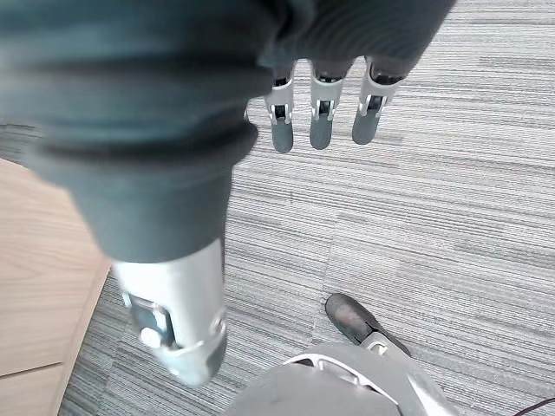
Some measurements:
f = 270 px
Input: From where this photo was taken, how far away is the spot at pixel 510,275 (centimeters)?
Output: 47.8cm
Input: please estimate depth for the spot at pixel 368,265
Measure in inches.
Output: 21.6in
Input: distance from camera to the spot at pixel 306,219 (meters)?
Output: 0.605m
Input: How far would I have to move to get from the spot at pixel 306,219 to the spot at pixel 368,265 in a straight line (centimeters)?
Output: 15.7cm
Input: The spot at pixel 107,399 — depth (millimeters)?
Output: 661mm
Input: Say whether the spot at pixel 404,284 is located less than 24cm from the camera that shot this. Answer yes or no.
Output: No
